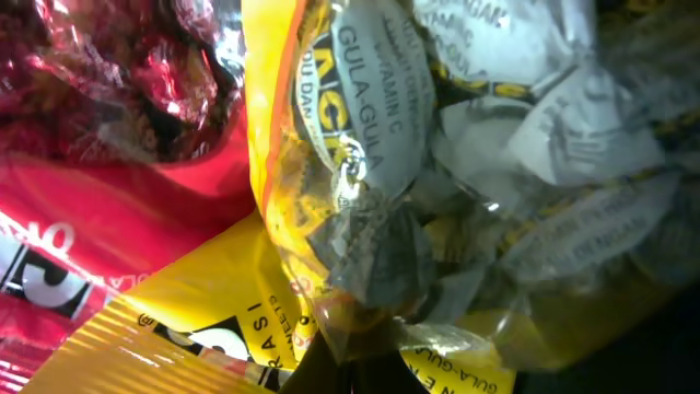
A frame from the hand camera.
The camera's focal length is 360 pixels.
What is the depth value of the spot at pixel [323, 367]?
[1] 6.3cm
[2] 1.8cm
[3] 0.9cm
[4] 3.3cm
1
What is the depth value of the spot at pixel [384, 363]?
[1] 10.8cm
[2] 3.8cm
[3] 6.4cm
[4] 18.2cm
3
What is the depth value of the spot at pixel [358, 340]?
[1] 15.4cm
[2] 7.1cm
2
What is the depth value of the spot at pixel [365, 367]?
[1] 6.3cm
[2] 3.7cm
1
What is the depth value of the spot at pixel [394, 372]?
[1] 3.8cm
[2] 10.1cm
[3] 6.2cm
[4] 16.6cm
3
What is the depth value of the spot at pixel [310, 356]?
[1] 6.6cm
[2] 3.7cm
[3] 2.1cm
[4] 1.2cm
1
